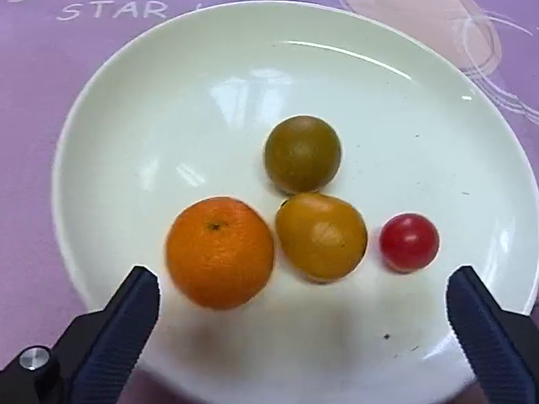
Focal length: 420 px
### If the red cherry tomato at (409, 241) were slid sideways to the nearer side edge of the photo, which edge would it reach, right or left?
right

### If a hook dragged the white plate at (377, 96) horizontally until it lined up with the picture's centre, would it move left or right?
left

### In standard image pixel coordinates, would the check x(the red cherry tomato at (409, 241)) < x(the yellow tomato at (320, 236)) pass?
no

